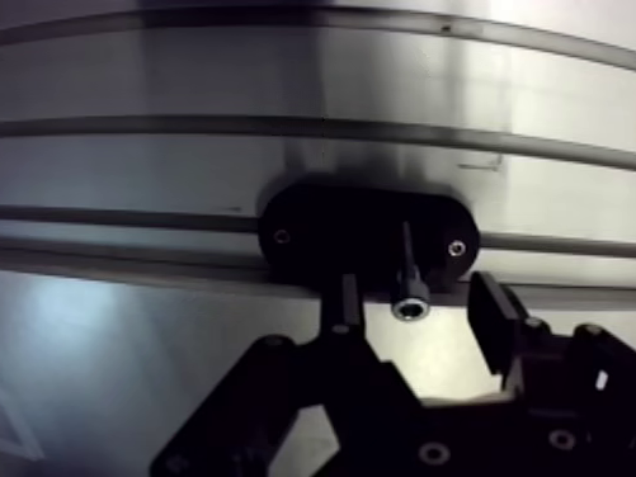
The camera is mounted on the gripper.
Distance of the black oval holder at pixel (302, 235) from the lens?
Measured from the camera, the black oval holder at pixel (302, 235) is 8.7 in away.
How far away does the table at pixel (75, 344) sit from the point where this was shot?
The distance from the camera to the table at pixel (75, 344) is 10.5 in.
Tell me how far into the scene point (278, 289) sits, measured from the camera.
Along the camera's viewing axis, point (278, 289) is 9.5 in out.
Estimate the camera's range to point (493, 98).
The depth at point (493, 98) is 7.8 in.
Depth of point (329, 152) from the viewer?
Point (329, 152) lies at roughly 8.5 in from the camera.
